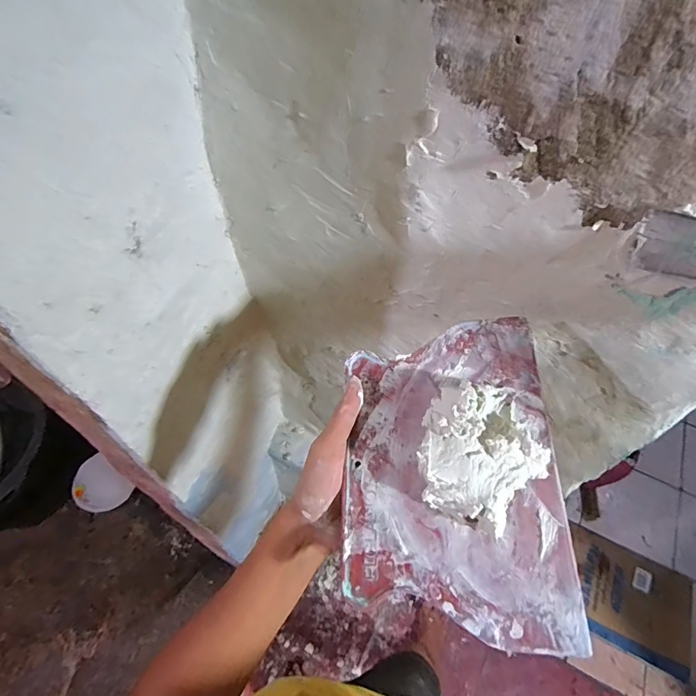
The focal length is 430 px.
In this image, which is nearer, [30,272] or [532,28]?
[532,28]

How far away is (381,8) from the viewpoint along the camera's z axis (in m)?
0.24

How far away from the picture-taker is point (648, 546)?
5.058 feet

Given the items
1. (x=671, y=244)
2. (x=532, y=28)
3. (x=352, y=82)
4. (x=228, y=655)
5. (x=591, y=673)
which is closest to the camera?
(x=532, y=28)

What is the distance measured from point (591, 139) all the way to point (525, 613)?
0.28 metres

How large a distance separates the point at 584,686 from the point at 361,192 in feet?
4.96

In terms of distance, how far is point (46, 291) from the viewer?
0.968 ft

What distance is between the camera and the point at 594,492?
1.57 m

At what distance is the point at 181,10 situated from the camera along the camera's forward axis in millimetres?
308

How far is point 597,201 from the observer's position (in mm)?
269

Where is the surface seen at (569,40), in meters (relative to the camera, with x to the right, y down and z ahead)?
(0.110, -0.153, 0.213)

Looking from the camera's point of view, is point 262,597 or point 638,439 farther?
point 638,439

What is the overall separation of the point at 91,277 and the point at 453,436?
0.29m

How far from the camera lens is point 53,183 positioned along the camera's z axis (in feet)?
0.89

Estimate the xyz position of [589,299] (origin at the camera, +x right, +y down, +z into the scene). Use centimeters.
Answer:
(18.6, -3.7, 33.0)

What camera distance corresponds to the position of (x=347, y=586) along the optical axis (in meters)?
0.28

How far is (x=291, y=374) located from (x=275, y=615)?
41.5cm

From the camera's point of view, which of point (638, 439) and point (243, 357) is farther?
point (243, 357)

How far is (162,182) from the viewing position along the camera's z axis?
35.9 centimetres

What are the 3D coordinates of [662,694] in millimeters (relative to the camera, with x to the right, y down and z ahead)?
(863, 951, 1177)

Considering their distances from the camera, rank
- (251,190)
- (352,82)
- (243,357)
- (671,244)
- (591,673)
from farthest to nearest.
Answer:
(591,673), (243,357), (251,190), (352,82), (671,244)

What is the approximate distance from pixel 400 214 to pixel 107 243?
228 mm

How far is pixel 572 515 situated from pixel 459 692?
72.9cm
